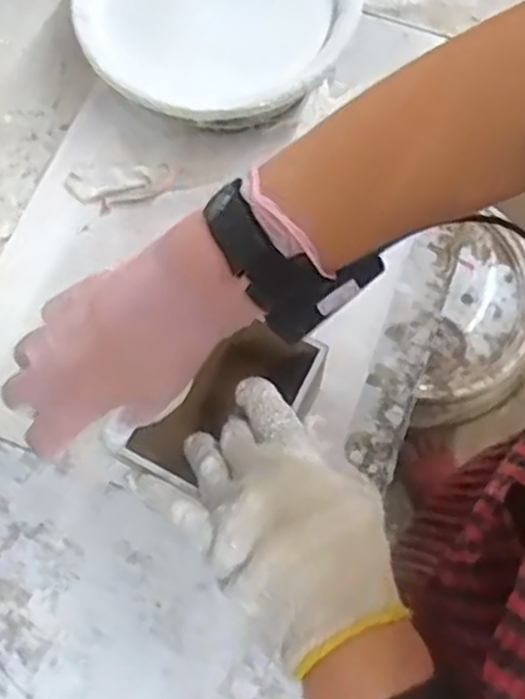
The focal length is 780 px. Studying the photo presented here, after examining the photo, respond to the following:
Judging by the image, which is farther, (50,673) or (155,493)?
(50,673)

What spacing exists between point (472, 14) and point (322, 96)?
16.5 cm

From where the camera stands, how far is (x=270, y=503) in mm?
397

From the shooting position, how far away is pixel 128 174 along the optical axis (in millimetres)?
599

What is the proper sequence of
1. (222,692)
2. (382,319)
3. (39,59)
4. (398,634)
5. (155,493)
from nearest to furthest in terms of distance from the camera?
1. (398,634)
2. (155,493)
3. (222,692)
4. (382,319)
5. (39,59)

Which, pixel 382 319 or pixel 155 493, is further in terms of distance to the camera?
pixel 382 319

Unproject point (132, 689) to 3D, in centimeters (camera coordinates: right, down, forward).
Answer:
(-8.3, 21.5, 51.8)

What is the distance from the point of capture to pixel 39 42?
674mm

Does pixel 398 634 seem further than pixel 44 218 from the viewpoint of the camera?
No

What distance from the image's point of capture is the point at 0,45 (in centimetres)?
67.7

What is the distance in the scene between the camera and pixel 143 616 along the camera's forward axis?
530mm

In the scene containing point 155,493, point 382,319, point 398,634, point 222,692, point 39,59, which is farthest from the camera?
point 39,59

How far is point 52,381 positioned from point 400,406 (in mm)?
270

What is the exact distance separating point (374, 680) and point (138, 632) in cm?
22.0

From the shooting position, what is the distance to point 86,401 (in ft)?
1.307

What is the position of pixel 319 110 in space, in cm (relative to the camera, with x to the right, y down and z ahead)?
(4.8, -20.3, 64.2)

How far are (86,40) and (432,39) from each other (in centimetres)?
29.6

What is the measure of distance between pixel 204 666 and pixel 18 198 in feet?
1.257

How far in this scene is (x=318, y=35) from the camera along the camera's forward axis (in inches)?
23.33

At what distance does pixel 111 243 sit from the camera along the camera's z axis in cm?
60.2

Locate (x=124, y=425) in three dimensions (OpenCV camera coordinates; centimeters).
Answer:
(-7.7, 4.2, 43.8)

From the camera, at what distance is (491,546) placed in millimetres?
409

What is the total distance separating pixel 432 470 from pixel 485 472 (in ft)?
1.798
